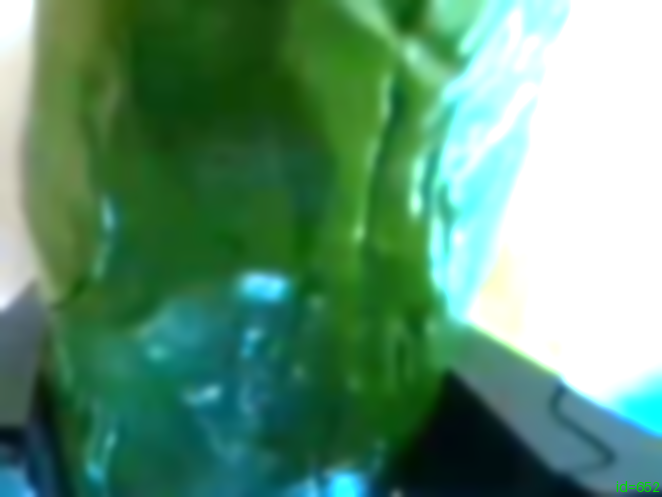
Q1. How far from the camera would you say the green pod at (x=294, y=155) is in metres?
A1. 0.061 m.

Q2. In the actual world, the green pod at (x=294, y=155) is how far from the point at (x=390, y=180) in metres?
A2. ~0.009 m

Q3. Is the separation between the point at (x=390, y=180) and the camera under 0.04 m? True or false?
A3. false

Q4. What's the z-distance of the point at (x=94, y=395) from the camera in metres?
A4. It's about 0.068 m away.

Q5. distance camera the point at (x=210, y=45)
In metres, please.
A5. 0.056 m or so.

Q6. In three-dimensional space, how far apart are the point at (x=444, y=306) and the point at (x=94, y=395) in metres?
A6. Around 0.033 m, point to point.

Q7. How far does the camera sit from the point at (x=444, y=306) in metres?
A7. Around 0.073 m.

